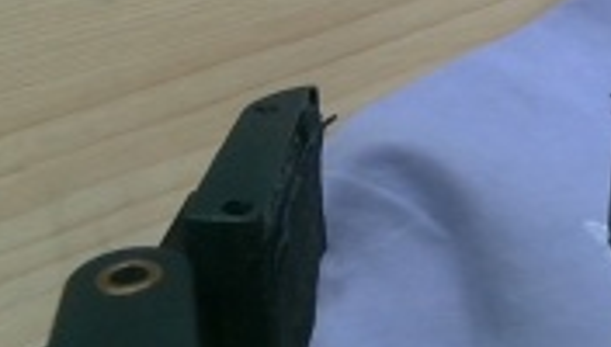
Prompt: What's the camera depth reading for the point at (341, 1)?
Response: That's 203 mm.

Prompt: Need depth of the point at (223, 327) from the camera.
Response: It's roughly 78 mm from the lens.

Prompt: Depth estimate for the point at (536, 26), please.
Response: 190 mm or so.

